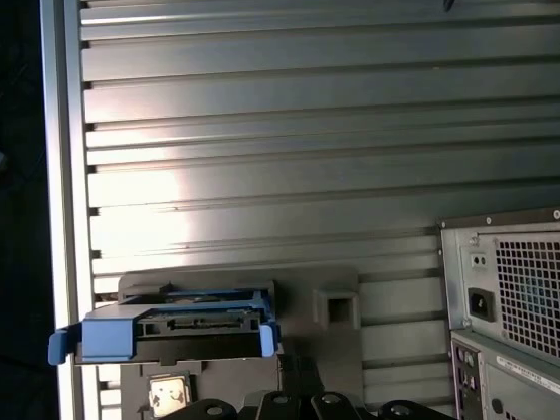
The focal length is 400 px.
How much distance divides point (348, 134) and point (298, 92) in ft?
0.203

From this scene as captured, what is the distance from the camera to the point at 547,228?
0.834ft

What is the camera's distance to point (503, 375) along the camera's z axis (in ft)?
0.932

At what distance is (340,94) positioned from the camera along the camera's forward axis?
383mm

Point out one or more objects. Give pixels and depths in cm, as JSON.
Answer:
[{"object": "disk", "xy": [195, 325], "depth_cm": 21.1}, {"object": "fixture plate", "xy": [337, 306], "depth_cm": 35.1}]

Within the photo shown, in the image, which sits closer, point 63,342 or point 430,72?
point 63,342

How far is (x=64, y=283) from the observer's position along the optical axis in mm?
354

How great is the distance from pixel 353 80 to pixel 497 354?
0.867ft

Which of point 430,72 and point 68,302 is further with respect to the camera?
point 430,72

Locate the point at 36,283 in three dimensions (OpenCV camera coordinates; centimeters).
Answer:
(-71.0, 21.5, 112.7)

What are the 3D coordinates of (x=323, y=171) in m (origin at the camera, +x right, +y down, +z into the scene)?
(0.040, -0.036, 0.377)

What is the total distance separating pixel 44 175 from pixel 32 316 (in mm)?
414

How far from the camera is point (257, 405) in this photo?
11.4 cm

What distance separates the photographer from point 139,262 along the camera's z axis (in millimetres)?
361

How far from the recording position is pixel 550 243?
0.255m

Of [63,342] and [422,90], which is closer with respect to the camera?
[63,342]

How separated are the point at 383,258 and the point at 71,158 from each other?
1.000 ft

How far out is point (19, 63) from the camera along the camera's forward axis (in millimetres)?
1183
